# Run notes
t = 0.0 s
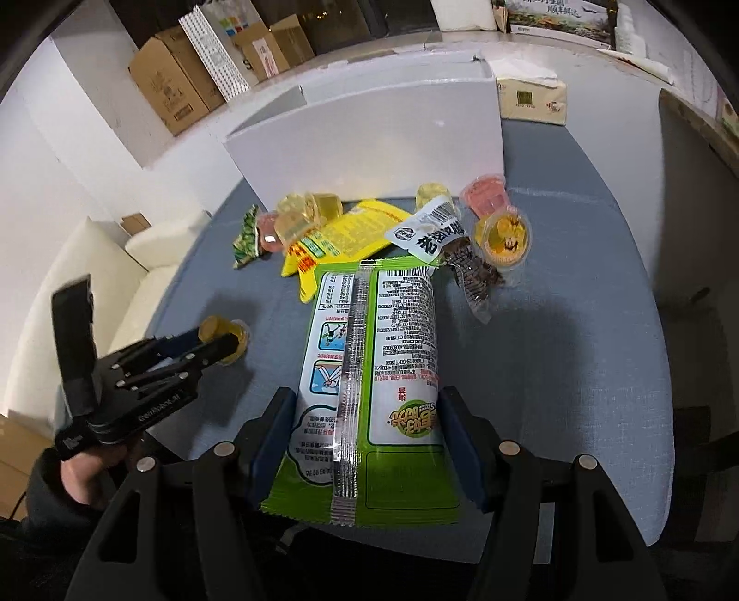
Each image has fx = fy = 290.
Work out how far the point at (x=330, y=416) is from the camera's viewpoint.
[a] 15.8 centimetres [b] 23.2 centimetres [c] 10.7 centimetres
c
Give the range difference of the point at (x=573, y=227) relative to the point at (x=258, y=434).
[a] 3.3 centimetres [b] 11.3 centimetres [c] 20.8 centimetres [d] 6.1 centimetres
b
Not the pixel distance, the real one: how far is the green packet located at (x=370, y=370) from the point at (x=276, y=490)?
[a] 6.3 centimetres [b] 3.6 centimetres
a
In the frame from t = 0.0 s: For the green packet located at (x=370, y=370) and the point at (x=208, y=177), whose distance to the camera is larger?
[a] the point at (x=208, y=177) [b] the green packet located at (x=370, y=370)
a
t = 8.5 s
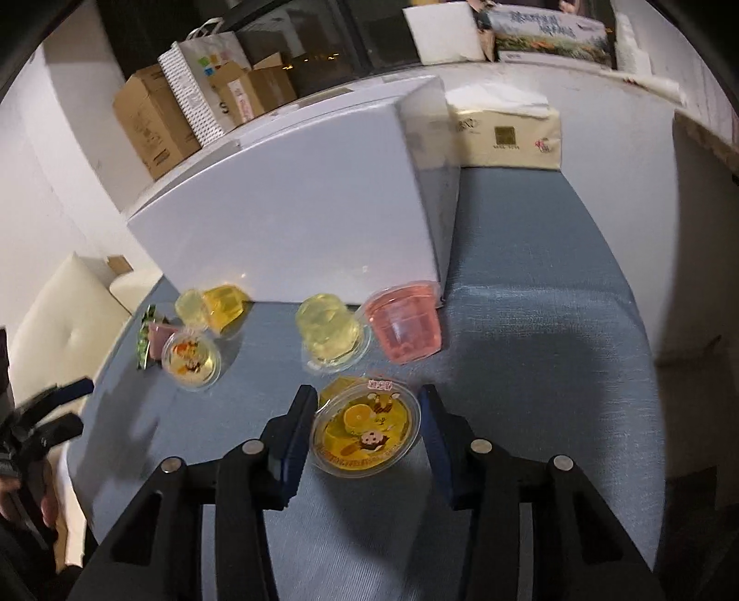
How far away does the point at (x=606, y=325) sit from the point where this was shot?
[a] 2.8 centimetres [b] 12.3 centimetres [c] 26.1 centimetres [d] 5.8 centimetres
b
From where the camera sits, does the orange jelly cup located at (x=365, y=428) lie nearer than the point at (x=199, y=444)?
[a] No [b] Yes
b
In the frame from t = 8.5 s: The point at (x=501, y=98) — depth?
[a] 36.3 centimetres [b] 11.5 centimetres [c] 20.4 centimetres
c
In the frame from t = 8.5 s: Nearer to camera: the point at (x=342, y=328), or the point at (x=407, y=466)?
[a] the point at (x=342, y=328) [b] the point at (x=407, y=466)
b
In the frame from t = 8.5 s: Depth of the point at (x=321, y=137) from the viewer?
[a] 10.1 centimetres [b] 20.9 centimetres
a
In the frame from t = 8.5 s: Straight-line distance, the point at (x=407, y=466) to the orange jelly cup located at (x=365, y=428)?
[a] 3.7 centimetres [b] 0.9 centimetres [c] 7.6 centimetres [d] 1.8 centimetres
a
